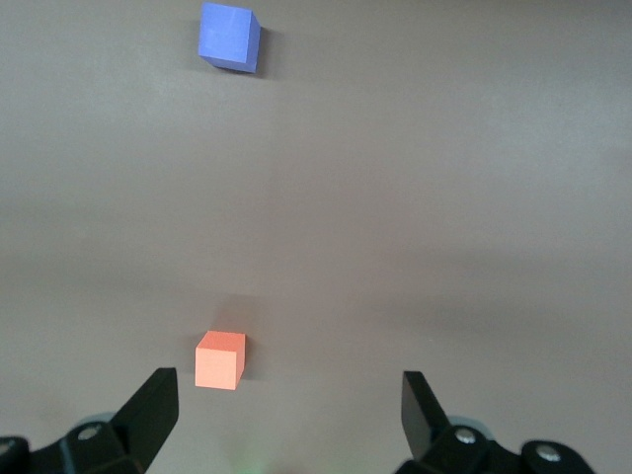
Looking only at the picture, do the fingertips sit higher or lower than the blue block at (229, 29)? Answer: lower
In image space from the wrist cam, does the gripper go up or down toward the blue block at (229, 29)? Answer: up
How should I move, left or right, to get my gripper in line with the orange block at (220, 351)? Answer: left
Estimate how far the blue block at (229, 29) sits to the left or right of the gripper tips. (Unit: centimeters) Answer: left: 9.2 centimeters
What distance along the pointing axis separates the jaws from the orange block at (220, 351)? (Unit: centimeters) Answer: 37.2 centimeters
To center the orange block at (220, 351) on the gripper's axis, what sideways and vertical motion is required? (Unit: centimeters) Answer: left: 12.6 centimeters and down: 14.6 centimeters
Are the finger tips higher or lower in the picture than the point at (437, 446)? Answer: higher
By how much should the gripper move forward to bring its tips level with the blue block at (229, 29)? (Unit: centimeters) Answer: 32.2 centimeters
